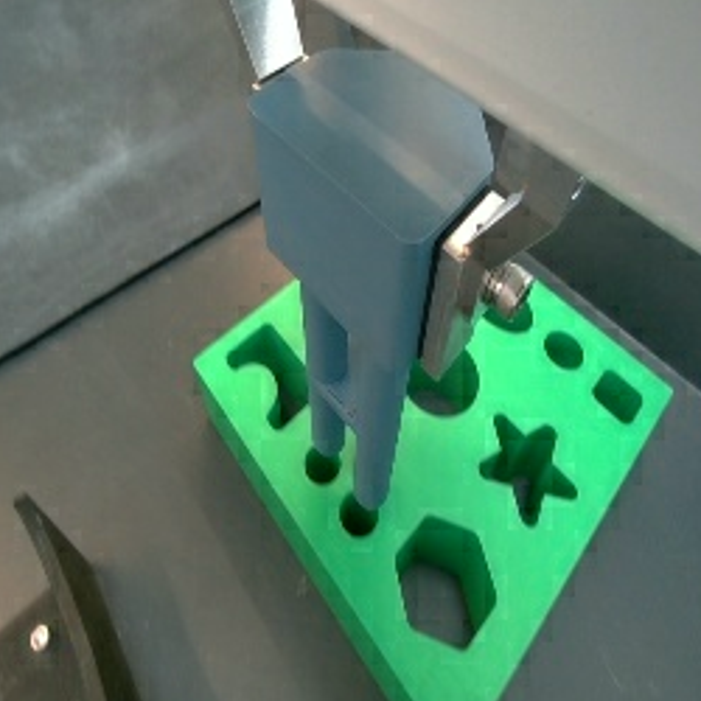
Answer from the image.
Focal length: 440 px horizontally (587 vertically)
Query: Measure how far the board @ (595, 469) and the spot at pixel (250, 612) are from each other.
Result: 21.8 centimeters.
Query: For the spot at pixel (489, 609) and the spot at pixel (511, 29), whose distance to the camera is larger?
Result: The spot at pixel (489, 609).
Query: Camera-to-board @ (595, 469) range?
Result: 26.2 centimeters.
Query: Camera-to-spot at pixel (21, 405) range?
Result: 33.3 centimeters.
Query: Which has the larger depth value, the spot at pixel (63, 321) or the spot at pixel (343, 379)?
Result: The spot at pixel (63, 321).
